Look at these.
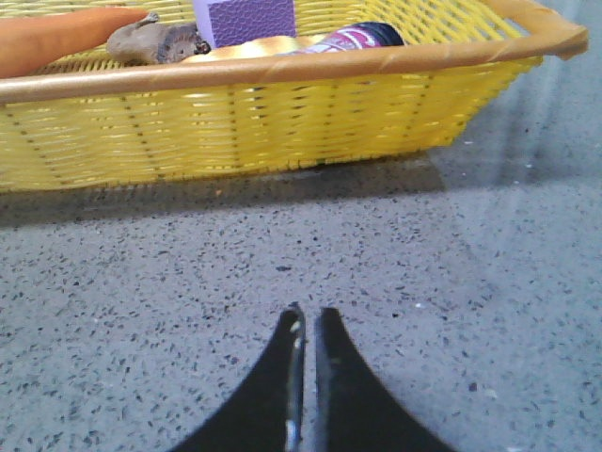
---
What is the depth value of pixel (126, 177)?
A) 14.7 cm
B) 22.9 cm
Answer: B)
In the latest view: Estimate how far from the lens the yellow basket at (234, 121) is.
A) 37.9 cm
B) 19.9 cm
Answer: B)
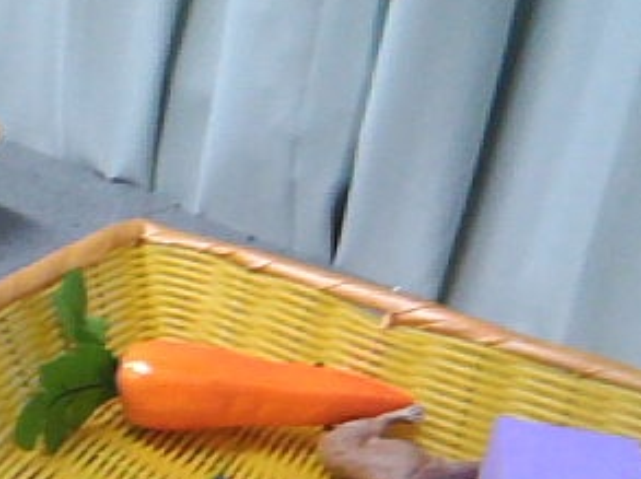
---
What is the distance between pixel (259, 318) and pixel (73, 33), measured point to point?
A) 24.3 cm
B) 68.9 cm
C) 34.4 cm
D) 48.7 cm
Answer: C)
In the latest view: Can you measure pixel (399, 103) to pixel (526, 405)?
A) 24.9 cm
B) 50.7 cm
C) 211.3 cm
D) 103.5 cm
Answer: A)
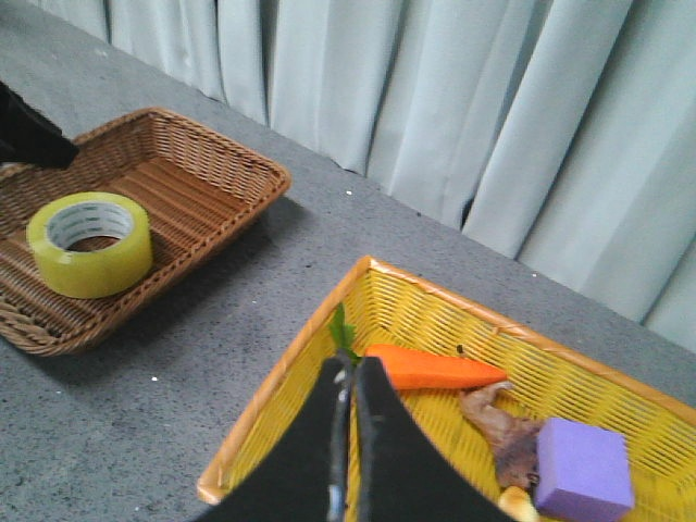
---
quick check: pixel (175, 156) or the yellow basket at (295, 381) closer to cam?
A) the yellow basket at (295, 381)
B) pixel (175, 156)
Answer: A)
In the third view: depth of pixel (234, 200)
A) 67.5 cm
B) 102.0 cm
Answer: A)
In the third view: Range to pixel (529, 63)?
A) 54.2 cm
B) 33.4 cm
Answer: A)
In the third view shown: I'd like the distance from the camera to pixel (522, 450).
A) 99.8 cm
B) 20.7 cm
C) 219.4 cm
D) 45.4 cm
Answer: D)
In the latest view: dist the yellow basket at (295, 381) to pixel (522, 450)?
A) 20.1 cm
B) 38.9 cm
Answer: A)
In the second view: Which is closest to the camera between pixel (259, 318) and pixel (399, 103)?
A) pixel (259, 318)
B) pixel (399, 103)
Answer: A)
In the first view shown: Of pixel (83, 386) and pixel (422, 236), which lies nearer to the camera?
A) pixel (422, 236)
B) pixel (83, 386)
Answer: B)
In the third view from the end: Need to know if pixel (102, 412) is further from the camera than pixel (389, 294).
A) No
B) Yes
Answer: A)
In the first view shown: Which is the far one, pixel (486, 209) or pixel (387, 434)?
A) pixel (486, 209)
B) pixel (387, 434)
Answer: A)
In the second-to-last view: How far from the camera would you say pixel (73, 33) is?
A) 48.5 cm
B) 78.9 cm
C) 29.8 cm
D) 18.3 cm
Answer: B)
